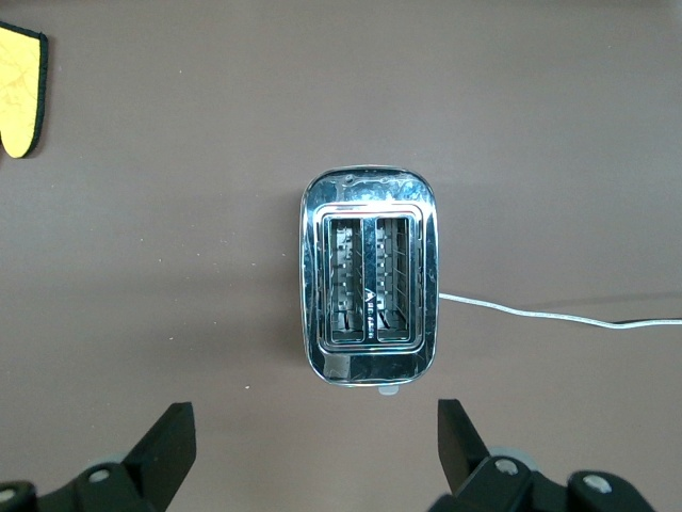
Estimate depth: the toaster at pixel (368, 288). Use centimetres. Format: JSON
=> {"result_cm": 46}
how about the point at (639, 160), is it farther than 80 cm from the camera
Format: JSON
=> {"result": false}
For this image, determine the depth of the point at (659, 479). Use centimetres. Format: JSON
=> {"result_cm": 68}
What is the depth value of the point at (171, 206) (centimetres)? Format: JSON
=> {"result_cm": 63}
